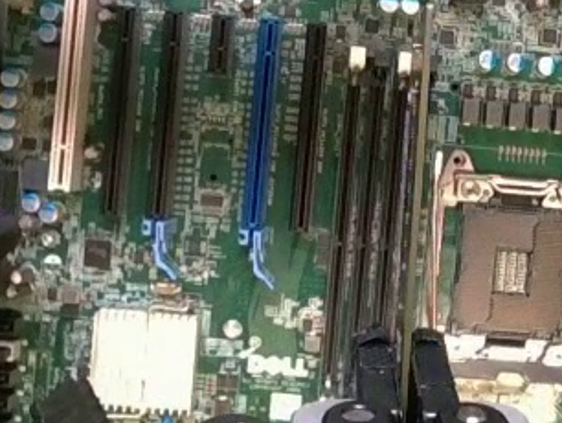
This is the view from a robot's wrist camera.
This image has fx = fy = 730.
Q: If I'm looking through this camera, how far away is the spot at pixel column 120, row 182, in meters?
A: 0.315
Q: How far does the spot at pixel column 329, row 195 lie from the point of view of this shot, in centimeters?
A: 32.1
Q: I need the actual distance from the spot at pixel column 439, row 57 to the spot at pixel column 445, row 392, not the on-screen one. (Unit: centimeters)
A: 21.2
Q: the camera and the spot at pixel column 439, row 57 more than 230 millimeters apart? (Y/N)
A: Y
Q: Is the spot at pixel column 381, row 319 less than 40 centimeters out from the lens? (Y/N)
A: Y
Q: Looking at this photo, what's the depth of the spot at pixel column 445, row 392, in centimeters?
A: 12.7
